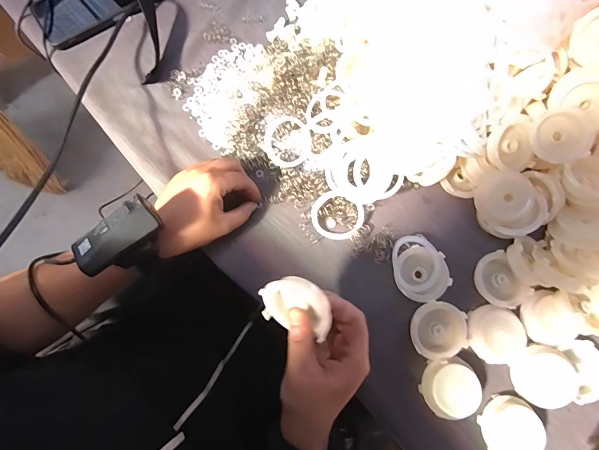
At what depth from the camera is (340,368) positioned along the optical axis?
0.26 meters

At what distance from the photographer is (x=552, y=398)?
31.8cm

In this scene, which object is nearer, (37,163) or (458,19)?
(458,19)

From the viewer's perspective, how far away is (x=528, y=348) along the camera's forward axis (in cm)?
32.9

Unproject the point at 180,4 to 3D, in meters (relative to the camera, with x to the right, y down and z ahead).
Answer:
(-0.155, -0.287, 0.444)

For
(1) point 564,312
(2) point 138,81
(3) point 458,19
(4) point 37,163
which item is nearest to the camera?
(1) point 564,312

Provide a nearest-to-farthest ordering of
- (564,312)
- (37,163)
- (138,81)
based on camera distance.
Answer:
(564,312) → (138,81) → (37,163)

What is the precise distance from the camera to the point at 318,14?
42.9cm

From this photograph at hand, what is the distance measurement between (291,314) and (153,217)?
134 mm

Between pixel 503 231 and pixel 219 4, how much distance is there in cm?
43.5

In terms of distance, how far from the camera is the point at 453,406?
0.31 metres

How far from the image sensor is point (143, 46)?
1.388 ft

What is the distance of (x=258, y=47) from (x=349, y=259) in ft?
0.94

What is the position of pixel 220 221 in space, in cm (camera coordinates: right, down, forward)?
(-7.5, -0.3, 32.4)

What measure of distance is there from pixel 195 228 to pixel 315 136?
6.32 inches

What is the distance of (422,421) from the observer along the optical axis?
0.33 metres

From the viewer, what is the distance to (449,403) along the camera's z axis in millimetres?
314

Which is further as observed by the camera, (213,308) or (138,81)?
(213,308)

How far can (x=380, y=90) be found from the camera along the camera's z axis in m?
0.38

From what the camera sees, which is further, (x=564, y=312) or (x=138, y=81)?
(x=138, y=81)

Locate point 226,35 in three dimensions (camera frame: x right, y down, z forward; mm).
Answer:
(-92, -239, 430)

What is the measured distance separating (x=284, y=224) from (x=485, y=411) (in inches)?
10.39

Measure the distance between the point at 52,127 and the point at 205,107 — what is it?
1.02 meters
